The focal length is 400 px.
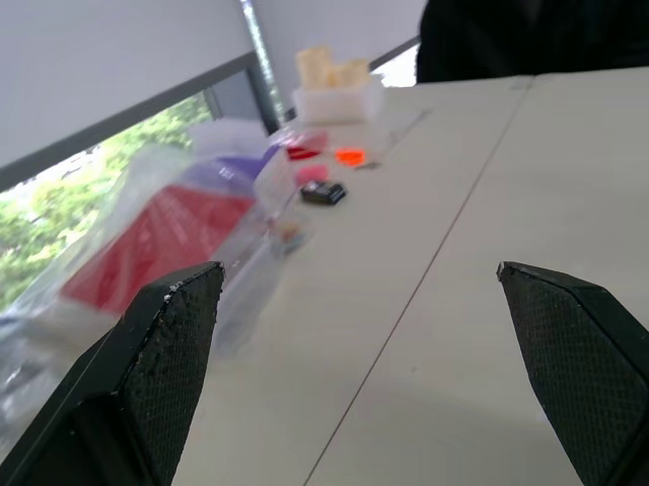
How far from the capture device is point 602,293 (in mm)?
74

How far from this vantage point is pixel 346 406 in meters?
0.243

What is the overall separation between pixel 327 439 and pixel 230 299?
144 millimetres

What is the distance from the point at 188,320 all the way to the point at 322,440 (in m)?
0.182

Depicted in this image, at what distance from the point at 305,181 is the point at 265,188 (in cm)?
8.3

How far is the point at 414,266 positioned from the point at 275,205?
195mm

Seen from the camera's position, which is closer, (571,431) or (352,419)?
(571,431)

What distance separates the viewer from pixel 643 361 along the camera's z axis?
5.9 centimetres

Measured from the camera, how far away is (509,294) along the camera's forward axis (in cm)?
10.1

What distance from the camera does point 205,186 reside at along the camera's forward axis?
374 mm

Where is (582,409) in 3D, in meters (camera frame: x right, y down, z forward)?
(0.045, 0.029, 0.069)

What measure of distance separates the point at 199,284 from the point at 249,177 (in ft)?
1.170

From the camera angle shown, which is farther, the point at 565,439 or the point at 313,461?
the point at 313,461

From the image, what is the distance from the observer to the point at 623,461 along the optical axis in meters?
0.062

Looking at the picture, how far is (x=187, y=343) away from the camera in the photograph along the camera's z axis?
2.97 inches

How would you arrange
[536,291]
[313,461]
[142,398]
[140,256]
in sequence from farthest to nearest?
[140,256] > [313,461] > [536,291] > [142,398]

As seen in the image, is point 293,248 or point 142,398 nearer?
point 142,398

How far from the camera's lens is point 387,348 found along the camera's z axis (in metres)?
0.269

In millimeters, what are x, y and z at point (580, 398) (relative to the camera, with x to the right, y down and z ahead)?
(45, 27, 70)

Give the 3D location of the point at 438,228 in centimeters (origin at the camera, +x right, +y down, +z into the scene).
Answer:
(10.4, -1.5, 36.6)

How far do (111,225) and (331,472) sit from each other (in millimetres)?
259

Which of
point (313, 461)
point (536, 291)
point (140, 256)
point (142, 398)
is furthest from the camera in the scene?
point (140, 256)

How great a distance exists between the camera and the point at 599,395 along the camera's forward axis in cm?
6.5
